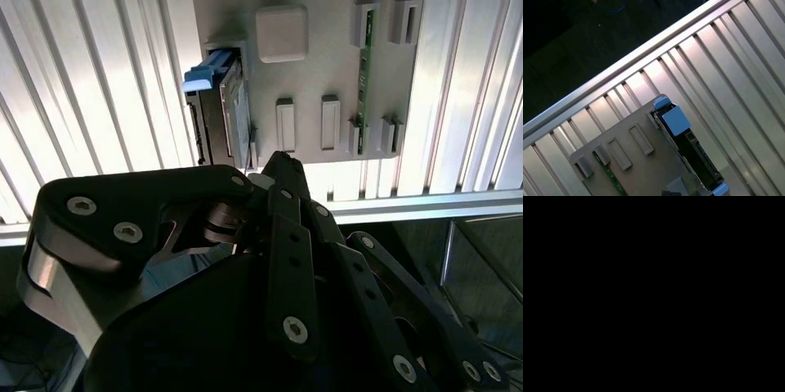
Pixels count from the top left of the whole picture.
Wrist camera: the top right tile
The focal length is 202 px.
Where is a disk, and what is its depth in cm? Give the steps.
Position in the image: (692, 148)
Endpoints: (678, 153), (698, 140)
Size in pixels = √((698 − 678)² + (153 − 140)²) = 24 px
Actual size ≈ 2.5 cm
Distance = focal length × actual size / size in pixels = 202 × 2.5 / 24 = 21.0 cm
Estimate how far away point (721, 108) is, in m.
0.37
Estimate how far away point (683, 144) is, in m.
0.21
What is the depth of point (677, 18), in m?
1.20
